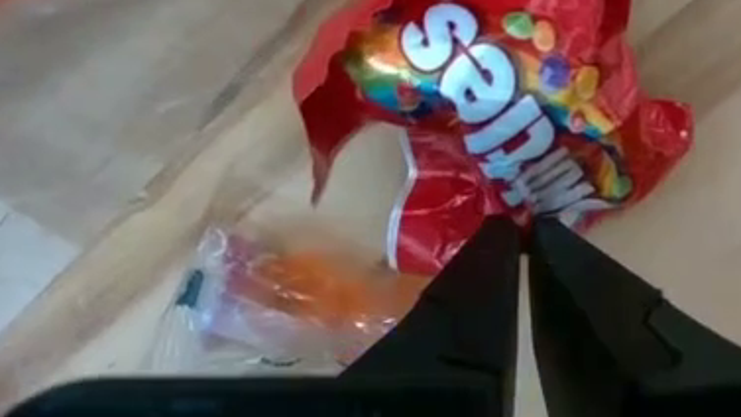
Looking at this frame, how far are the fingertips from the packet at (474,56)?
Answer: about 4.0 centimetres
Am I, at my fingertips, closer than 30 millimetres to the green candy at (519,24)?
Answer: no
